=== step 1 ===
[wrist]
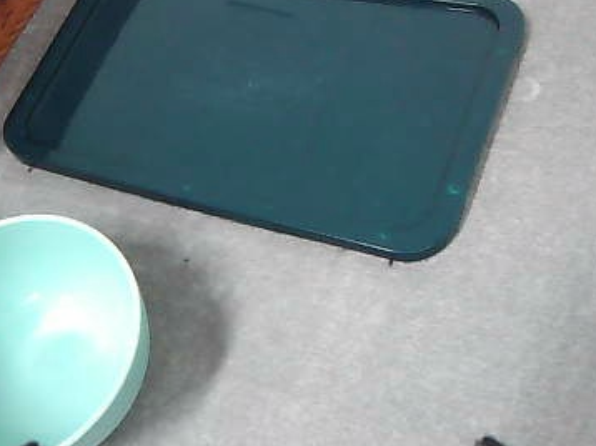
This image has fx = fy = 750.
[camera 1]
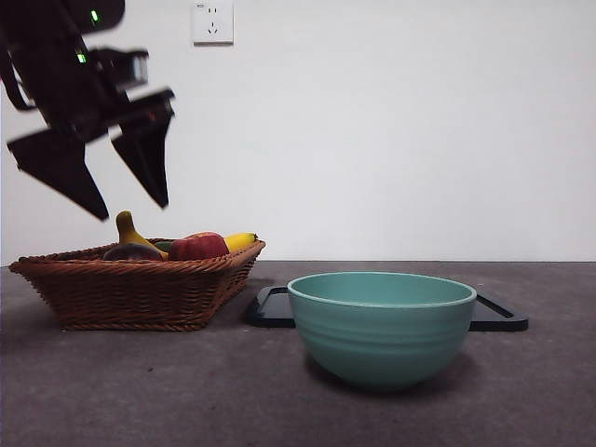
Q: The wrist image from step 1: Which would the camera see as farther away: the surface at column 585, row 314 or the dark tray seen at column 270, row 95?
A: the dark tray seen at column 270, row 95
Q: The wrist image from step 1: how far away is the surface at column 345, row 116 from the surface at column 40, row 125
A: 0.179 meters
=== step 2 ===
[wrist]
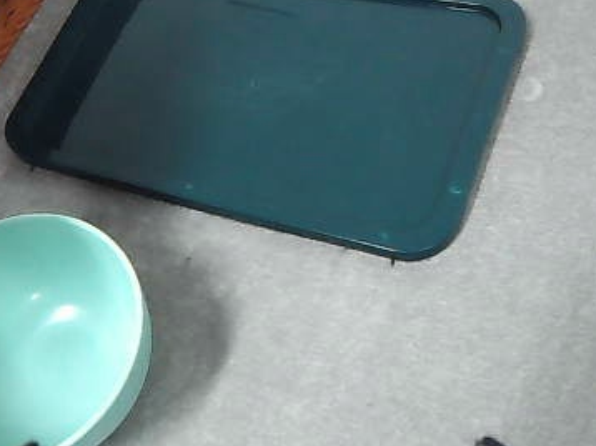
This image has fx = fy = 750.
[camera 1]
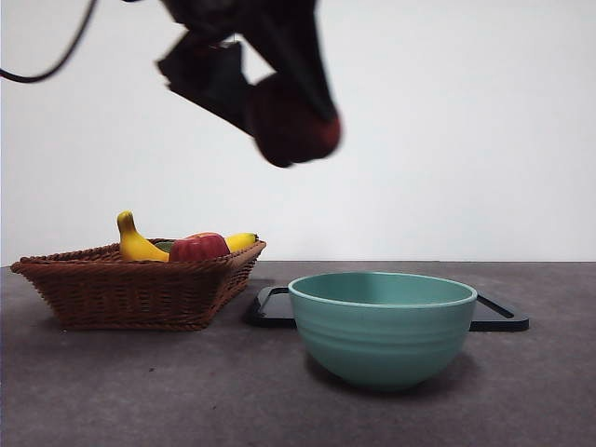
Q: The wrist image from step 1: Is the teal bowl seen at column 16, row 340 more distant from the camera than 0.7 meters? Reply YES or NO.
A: NO
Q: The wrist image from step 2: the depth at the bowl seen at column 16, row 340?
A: 0.374 meters
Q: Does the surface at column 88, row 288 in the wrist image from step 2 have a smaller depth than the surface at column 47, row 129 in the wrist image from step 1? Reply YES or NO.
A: YES
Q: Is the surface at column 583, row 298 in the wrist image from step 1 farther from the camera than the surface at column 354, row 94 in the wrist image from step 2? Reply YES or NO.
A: NO
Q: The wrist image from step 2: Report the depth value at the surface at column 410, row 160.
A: 0.384 meters
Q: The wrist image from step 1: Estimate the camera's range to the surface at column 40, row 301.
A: 0.379 meters
